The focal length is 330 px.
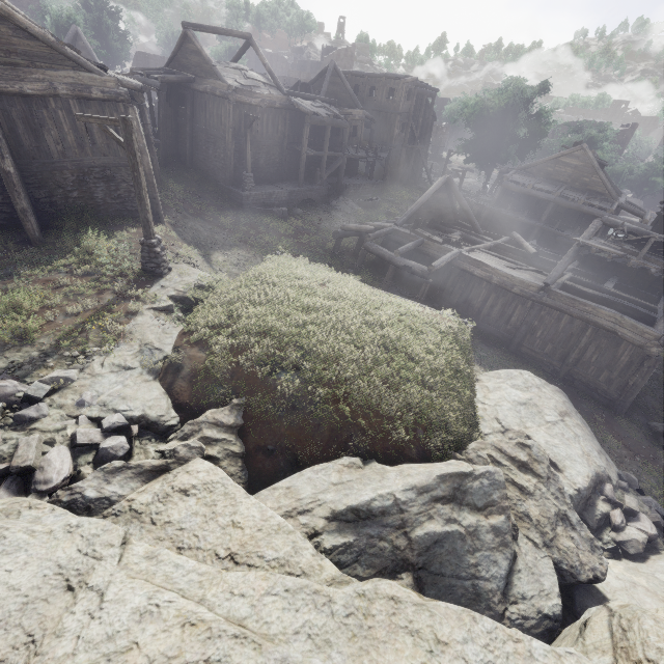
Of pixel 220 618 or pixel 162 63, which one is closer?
pixel 220 618

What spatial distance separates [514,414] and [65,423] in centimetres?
1315

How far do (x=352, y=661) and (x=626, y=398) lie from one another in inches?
646

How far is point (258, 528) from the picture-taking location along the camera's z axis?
5883 mm

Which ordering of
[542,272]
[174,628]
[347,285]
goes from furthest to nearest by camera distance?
[542,272] → [347,285] → [174,628]

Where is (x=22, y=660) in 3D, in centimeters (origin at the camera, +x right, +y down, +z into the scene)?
(-356, 378, 382)

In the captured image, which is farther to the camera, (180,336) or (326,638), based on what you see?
(180,336)

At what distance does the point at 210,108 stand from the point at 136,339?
21.3 m

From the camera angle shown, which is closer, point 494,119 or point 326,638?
point 326,638

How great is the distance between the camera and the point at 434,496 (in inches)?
269

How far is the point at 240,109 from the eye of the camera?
74.1 ft

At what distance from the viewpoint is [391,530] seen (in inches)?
252

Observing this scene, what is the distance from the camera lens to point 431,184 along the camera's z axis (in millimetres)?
45125

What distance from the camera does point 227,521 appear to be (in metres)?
5.94

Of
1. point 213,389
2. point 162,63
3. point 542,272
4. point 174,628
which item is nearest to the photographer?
point 174,628

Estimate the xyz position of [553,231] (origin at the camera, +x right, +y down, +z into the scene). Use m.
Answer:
(19.28, -8.71, 28.89)

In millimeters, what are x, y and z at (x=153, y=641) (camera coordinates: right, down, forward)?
(-2137, 3698, 3965)

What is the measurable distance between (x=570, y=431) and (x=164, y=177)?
27.4 m

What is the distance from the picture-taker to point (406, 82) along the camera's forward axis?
105 ft

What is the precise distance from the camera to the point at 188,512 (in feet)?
19.8

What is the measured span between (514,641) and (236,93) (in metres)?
27.8

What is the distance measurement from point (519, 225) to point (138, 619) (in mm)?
37309

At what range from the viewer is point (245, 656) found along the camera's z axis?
3973 millimetres
